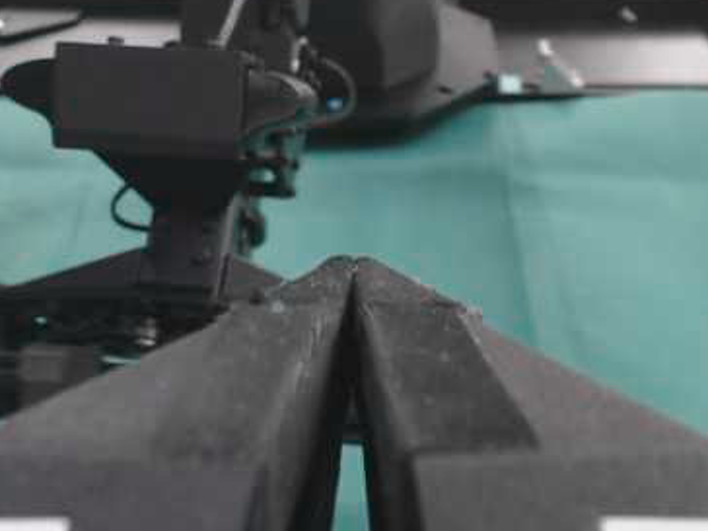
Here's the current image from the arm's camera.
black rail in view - 1
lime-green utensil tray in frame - 0
